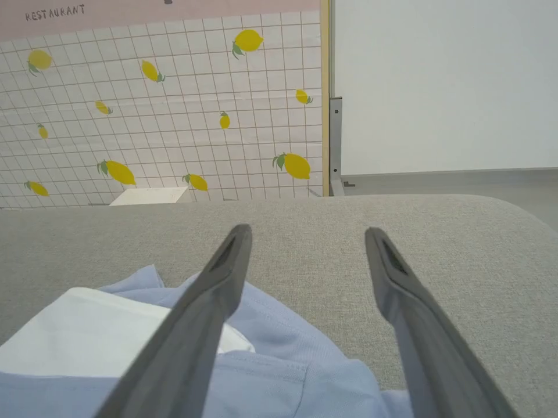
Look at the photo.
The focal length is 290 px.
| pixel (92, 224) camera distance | 16 in |
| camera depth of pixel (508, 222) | 14 in |
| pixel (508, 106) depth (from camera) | 36 in |
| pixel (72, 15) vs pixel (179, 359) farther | pixel (72, 15) |
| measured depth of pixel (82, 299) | 10 in |
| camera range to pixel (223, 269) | 3 in |
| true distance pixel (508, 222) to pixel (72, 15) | 41 in |
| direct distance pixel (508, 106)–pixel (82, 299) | 48 in |
